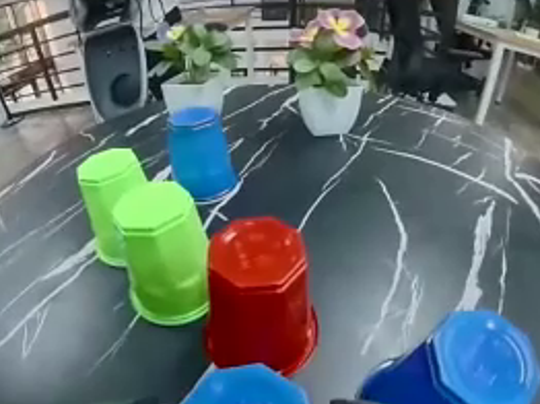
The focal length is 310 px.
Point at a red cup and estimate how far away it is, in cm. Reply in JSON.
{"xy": [262, 318], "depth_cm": 14.2}
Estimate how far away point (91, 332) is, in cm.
20.8
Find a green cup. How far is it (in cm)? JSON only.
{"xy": [157, 219], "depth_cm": 16.8}
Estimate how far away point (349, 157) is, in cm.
35.1
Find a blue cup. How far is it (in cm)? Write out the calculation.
Position in the image: (198, 151)
Edges: (185, 110), (212, 201)
Size in pixels = sqrt((212 - 185)^2 + (201 - 110)^2) = 95 px
Physical size: about 9.0 cm
Depth = focal length * physical size / size in pixels = 310 * 9.0 / 95 = 29.4 cm
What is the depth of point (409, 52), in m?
1.56
